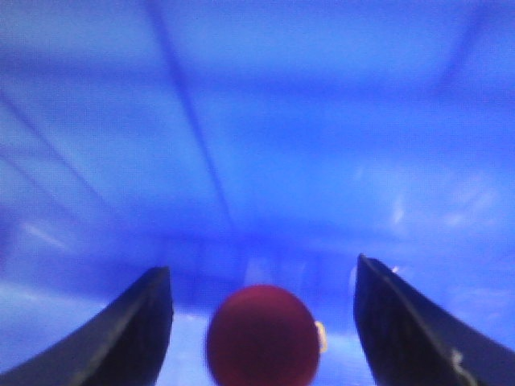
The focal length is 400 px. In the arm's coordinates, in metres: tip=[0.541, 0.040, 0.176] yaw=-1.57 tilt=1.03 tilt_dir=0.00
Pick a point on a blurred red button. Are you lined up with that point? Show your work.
Blurred red button: at (259, 336)
Spot straight below the gripper: (265, 330)
Error right in the image ≈ -0.002 m
Error up in the image ≈ -0.002 m
Image right, in the arm's axes = (cos(yaw), sin(yaw)) = (cos(-1.57), sin(-1.57)) = (0.001, -1.000)
Image up, in the arm's axes = (-sin(yaw), cos(yaw)) = (1.000, 0.001)
Move = error right × image right + error up × image up = -0.002 × (0.001, -1.000) + (-0.002) × (1.000, 0.001) = (-0.002, 0.002) m
Goal = tip + move = (0.541, 0.040) + (-0.002, 0.002) = (0.539, 0.042) m
Length of the move = √((-0.002)² + 0.002²) = 0.003 m
Lined up (within 0.02 m)? 0.003 < 0.02, so yes
